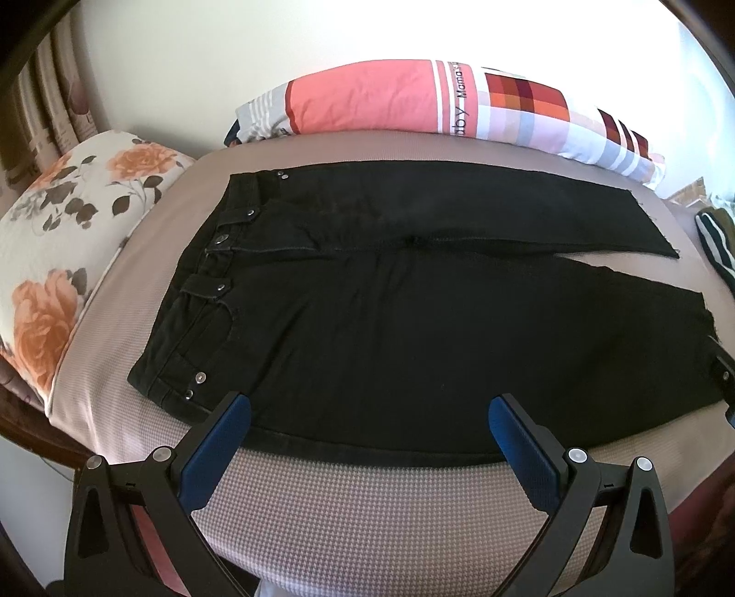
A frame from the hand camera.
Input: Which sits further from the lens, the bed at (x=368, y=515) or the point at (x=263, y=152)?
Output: That would be the point at (x=263, y=152).
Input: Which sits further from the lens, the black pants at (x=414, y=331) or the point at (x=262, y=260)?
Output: That would be the point at (x=262, y=260).
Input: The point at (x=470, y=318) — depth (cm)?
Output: Its depth is about 23.3 cm.
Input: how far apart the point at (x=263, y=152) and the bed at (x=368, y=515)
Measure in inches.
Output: 23.5 in or so.
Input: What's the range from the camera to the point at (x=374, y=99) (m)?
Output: It's 0.429 m away.
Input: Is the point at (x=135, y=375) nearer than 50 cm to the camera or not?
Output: Yep
